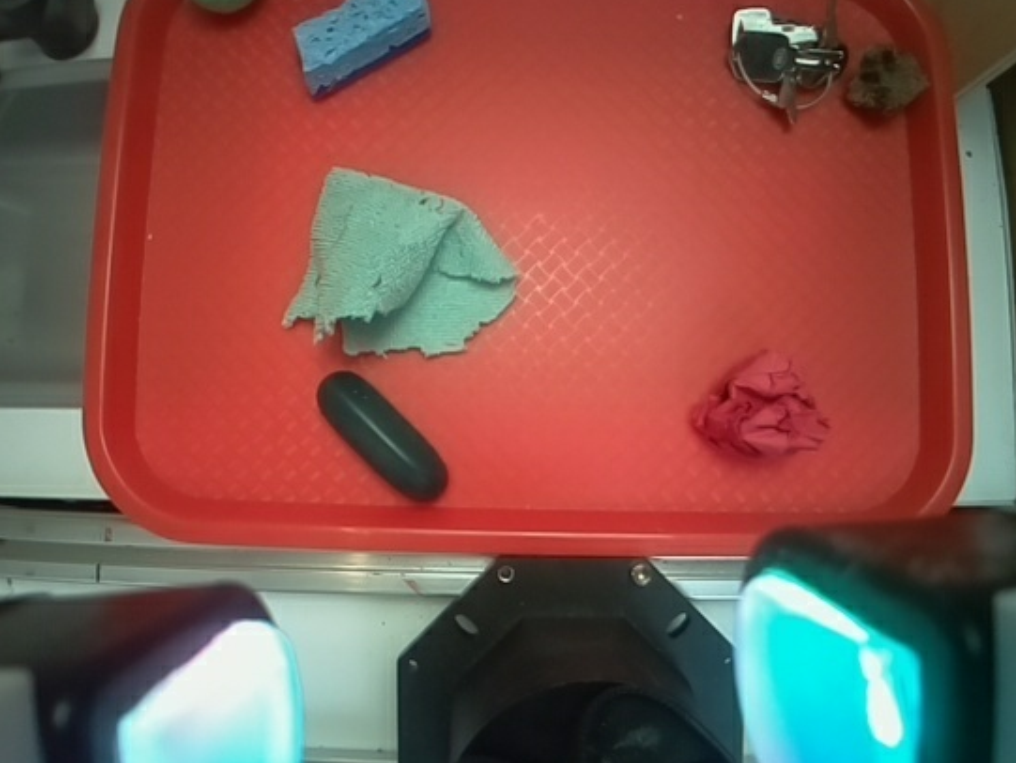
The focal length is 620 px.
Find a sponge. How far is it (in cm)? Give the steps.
Location: (361, 29)
Edges: (345, 1), (380, 61)
Size in the image = √((380 - 345)² + (61 - 1)²) = 69 px
Real size ≈ 3.0 cm
Distance from the camera = focal length × real size / size in the image = 620 × 3.0 / 69 = 27.0 cm
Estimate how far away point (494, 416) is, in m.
0.288
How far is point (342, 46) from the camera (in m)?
0.278
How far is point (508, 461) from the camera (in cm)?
28.7
